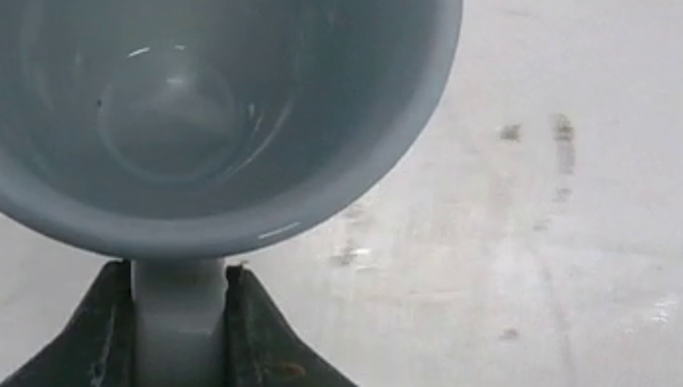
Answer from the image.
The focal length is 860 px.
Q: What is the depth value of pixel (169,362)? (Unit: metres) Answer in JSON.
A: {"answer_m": 0.120}
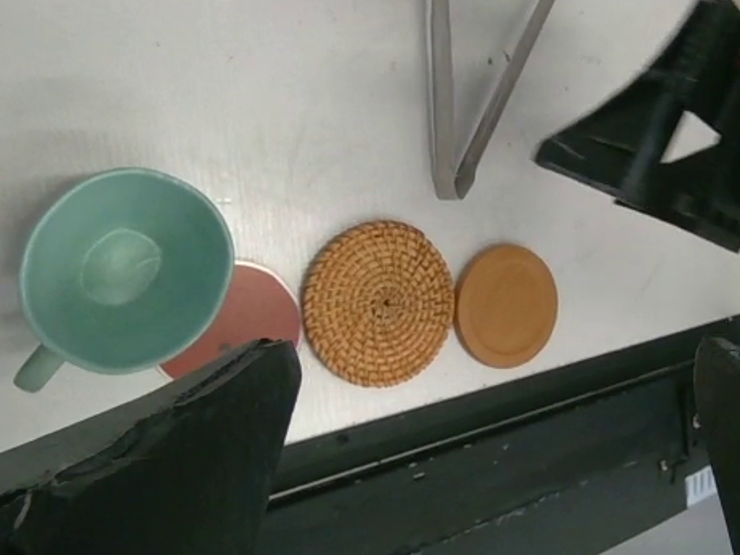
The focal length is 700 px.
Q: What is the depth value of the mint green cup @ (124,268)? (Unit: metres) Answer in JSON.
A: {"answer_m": 0.395}
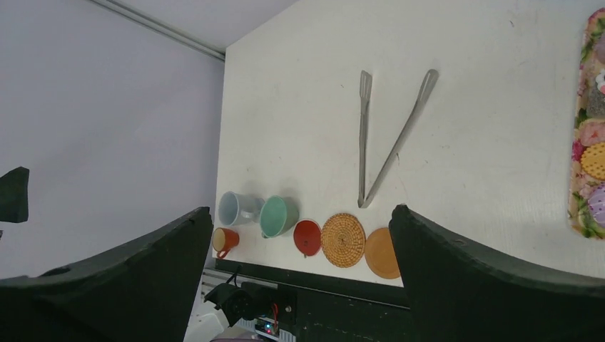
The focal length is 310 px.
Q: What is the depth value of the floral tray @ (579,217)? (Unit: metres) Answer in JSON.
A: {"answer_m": 0.380}
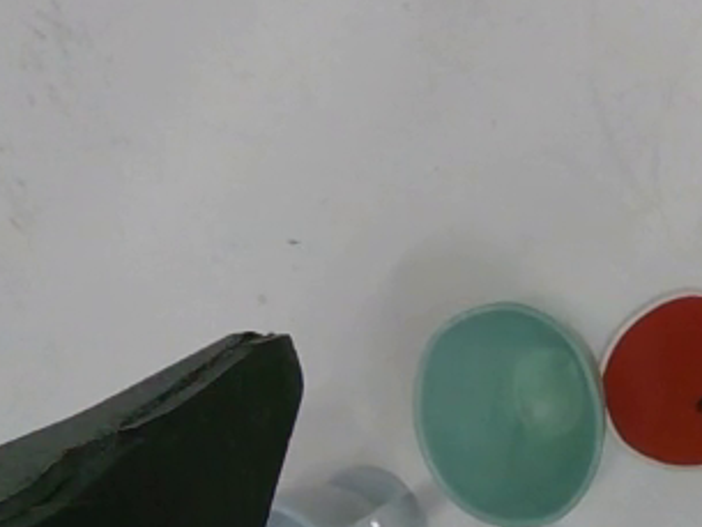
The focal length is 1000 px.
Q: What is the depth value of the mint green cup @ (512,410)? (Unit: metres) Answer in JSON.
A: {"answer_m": 0.474}
